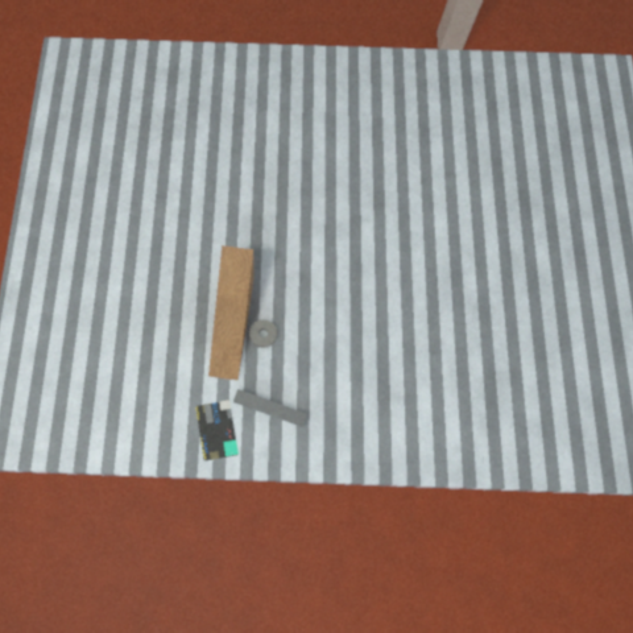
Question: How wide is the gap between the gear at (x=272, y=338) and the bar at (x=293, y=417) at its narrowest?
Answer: 3.0 inches

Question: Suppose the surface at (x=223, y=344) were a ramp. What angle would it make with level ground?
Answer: 33 deg

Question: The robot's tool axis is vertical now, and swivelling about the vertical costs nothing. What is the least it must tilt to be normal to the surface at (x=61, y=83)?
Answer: 0 deg

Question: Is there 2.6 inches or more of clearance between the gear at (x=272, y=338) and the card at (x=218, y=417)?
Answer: Yes

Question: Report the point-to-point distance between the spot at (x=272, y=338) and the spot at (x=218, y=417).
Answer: 5.9 inches

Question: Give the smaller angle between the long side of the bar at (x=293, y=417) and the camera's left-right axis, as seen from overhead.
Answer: 18 deg

